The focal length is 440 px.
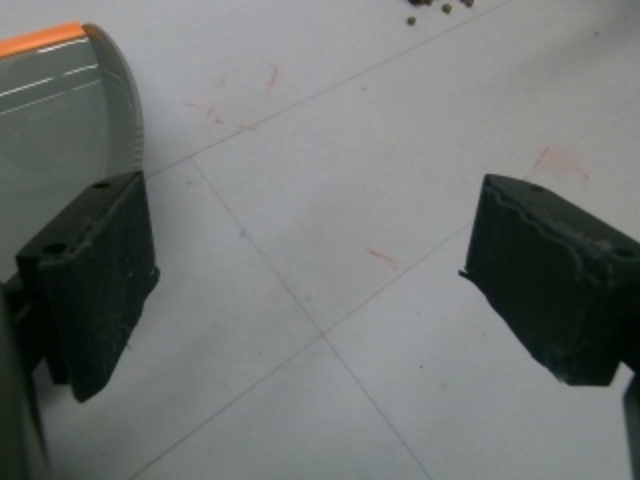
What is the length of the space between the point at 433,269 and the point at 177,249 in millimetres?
103

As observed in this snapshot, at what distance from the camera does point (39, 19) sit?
195mm

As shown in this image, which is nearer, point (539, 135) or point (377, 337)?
point (377, 337)

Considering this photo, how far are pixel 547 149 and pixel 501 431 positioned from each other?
0.138 m

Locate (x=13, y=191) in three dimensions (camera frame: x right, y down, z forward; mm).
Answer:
(-119, -19, 158)

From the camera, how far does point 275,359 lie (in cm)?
15.3

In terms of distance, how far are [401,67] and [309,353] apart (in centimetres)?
15.6

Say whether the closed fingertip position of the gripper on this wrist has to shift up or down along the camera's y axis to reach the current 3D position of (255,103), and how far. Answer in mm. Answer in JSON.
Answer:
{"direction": "up", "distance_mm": 59}

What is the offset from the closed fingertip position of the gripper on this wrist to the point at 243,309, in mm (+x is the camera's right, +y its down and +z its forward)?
(-25, 30, 51)

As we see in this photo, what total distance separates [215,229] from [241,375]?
0.188ft

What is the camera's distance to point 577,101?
0.797ft

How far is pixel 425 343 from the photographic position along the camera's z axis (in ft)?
0.547

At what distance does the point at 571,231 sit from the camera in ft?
0.271

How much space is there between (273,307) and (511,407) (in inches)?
3.70

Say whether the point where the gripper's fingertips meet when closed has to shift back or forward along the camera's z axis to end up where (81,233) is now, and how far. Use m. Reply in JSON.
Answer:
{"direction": "back", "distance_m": 0.033}

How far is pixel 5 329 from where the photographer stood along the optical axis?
0.059 metres

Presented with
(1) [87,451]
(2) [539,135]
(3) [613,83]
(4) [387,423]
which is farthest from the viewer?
(3) [613,83]

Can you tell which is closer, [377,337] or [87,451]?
[87,451]

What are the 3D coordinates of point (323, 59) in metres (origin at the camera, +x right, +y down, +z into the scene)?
(0.001, -0.092, 0.220)

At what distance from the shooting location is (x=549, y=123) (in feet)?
0.758

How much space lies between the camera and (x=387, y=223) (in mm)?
186

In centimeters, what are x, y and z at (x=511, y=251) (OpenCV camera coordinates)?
(4.0, 0.2, 9.4)

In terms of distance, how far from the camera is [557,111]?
236mm

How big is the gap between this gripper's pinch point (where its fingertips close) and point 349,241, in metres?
0.073

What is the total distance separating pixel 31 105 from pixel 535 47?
0.264 m

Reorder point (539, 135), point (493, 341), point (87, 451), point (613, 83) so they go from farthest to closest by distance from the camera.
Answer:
point (613, 83)
point (539, 135)
point (493, 341)
point (87, 451)

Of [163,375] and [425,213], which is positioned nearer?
[163,375]
